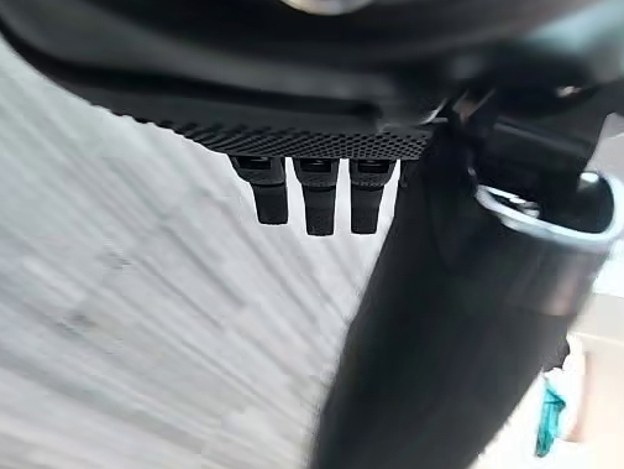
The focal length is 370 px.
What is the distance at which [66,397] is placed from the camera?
2.495 feet

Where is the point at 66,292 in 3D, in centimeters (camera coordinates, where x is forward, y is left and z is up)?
(73.1, 43.3, -10.3)

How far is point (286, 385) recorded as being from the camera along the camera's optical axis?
4.137 ft

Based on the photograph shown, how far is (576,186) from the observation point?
0.056 metres

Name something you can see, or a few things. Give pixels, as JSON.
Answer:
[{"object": "teal garment", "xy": [546, 411]}]

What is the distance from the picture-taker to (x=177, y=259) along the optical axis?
881 millimetres

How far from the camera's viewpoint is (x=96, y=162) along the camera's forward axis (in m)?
0.728

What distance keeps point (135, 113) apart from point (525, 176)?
2.61 inches

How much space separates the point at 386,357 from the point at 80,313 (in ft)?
2.714

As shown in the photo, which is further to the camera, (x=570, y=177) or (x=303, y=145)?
(x=303, y=145)

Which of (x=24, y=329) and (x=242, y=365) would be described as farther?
(x=242, y=365)

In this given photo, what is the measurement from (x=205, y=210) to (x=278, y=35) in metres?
0.898

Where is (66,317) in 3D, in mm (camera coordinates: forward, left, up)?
(739, 437, -149)

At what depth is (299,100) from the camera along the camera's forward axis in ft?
0.195

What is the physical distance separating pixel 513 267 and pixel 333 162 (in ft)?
0.285

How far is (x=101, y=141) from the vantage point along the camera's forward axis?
727 mm

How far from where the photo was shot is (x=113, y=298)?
0.793 metres

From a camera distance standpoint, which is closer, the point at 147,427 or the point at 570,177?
the point at 570,177
